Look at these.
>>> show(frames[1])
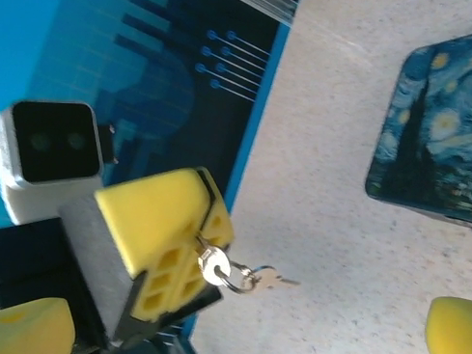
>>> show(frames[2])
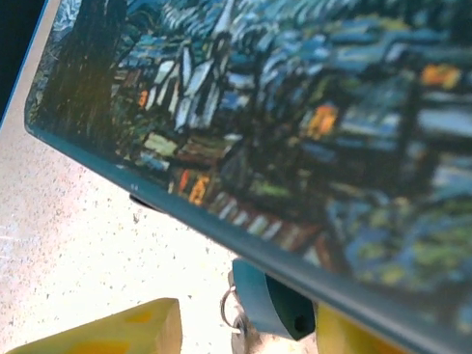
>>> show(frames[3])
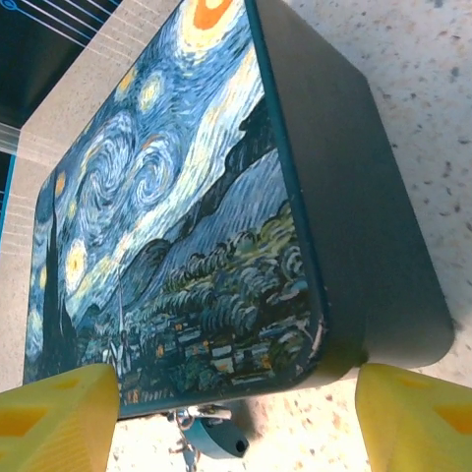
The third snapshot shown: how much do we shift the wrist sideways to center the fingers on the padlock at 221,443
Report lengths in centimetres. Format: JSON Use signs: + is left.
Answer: {"left_cm": 0.5}
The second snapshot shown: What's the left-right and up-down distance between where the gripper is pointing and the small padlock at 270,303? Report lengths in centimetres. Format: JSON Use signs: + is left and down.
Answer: {"left_cm": -0.6, "down_cm": -0.1}
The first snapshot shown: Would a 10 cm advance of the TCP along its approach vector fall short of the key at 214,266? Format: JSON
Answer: {"answer": false}
